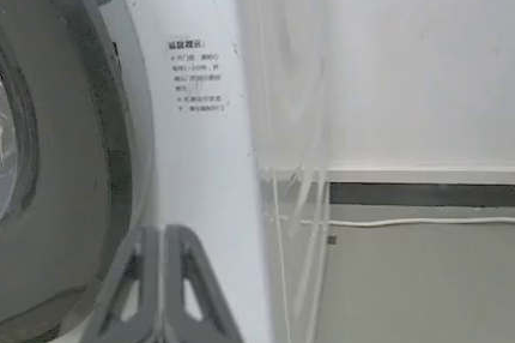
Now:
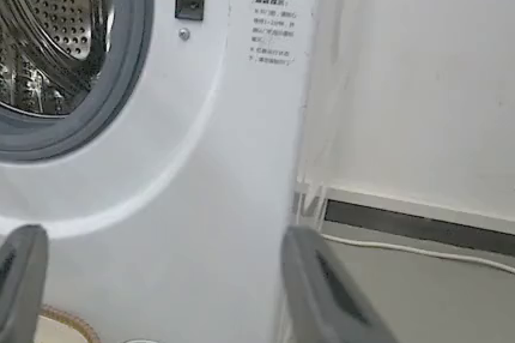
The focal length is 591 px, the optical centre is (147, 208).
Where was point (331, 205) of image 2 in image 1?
[336, 188]
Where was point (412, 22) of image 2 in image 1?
out of view
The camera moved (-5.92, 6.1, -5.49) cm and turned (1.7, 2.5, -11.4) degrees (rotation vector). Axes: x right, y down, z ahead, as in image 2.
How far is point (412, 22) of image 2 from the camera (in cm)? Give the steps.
Match in image 1: out of view, so can't triangulate
Depth ~ 85.7 cm
